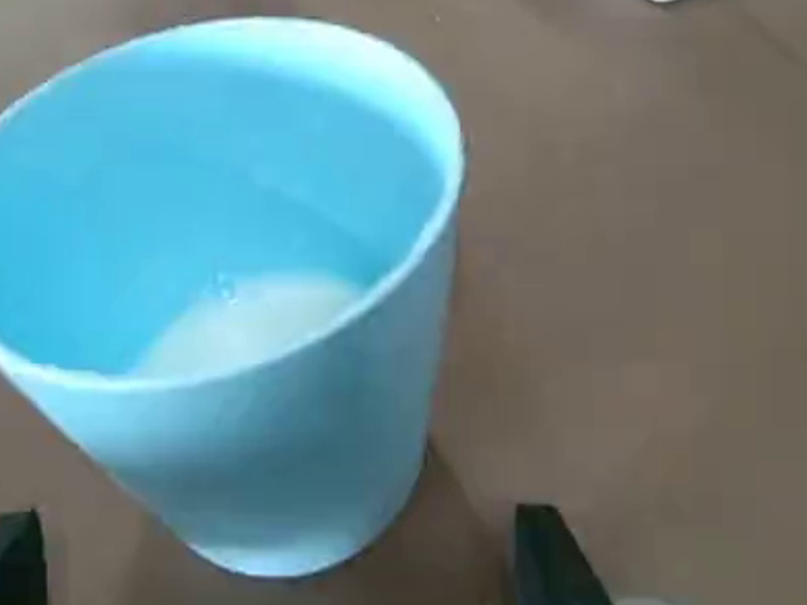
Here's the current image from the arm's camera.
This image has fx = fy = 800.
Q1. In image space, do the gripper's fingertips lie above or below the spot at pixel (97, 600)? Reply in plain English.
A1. In the photo, the gripper's fingertips are above the spot at pixel (97, 600).

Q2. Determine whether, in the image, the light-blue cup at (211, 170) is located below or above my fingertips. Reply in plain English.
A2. In the image, the light-blue cup at (211, 170) is above the fingertips.

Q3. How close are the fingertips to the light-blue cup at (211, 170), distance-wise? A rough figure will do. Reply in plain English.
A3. Measured from the fingertips, the light-blue cup at (211, 170) is 7 cm away.

